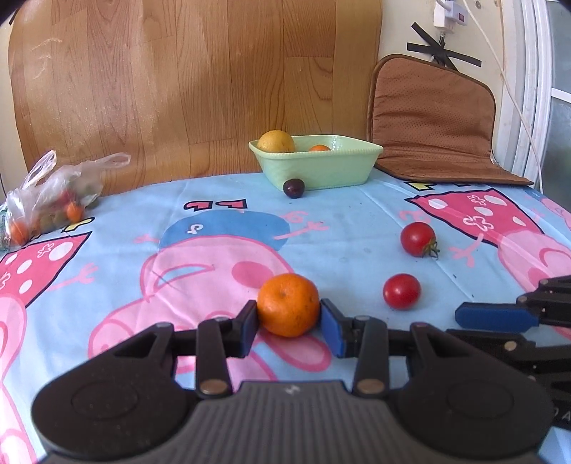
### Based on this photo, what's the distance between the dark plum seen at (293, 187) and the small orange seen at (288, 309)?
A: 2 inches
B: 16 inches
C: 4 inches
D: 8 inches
D

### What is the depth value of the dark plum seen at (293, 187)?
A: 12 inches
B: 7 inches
A

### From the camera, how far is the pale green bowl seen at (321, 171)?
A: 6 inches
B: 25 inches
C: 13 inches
C

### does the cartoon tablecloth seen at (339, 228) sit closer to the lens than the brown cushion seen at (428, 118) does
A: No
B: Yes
B

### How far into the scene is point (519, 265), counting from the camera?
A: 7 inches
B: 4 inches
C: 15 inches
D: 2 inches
A

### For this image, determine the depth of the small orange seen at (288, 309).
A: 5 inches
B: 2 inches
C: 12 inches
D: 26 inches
A

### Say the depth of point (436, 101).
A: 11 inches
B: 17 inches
B

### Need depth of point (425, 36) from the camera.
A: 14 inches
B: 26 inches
A

